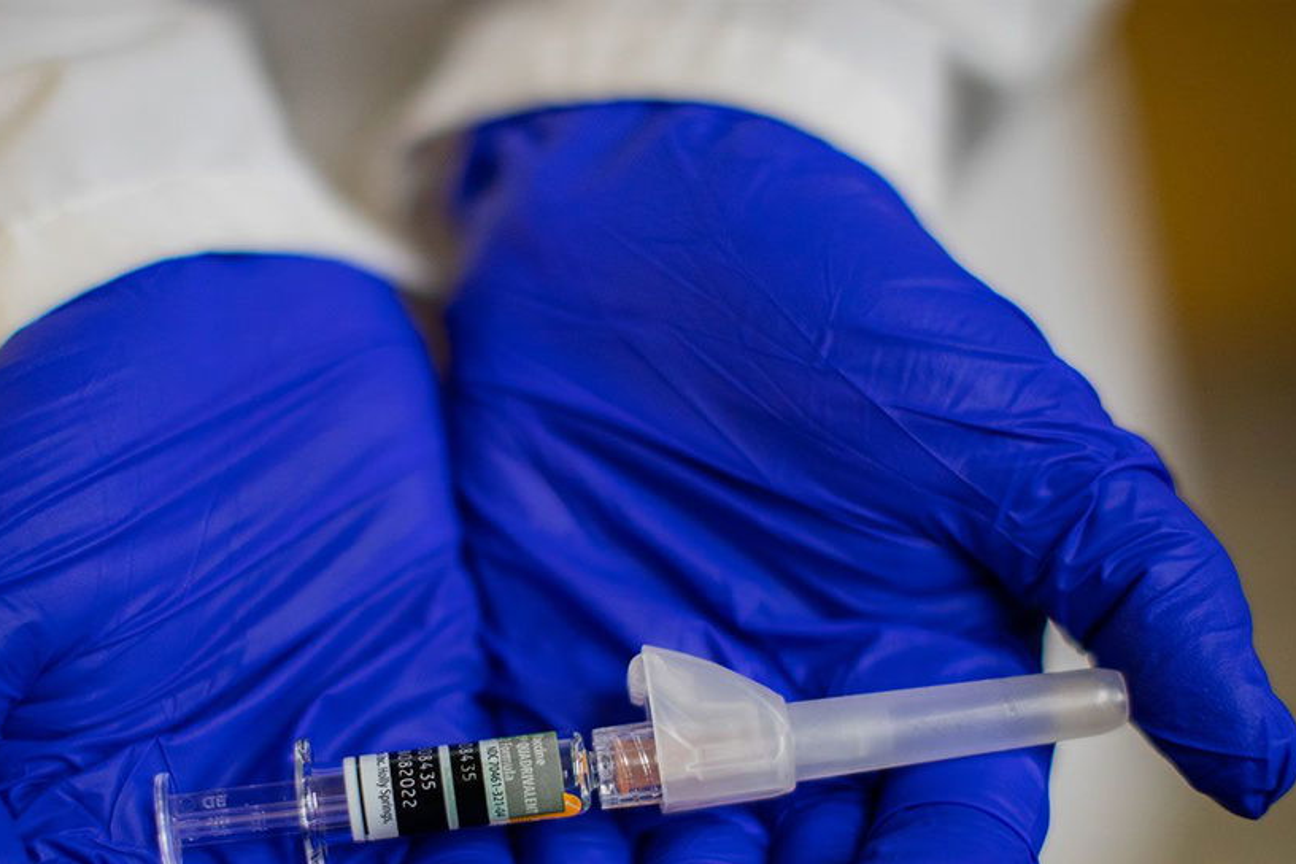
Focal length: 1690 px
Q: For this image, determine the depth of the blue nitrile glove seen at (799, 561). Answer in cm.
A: 25.4 cm
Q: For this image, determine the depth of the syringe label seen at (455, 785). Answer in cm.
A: 22.9 cm
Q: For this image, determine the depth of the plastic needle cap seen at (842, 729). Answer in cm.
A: 22.6 cm
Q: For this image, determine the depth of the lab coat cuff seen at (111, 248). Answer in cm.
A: 26.7 cm
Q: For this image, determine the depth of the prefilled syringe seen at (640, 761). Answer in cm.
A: 23.4 cm
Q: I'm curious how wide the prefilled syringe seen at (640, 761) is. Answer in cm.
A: 2.0 cm
